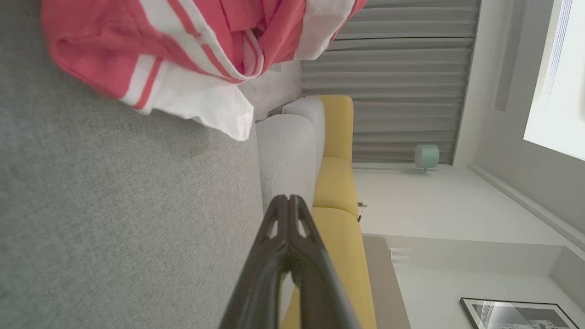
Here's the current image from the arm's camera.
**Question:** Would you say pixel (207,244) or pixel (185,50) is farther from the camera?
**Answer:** pixel (207,244)

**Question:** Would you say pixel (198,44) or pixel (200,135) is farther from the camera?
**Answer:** pixel (200,135)

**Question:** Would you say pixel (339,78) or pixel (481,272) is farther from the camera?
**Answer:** pixel (339,78)

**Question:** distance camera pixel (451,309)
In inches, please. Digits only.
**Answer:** 64.5

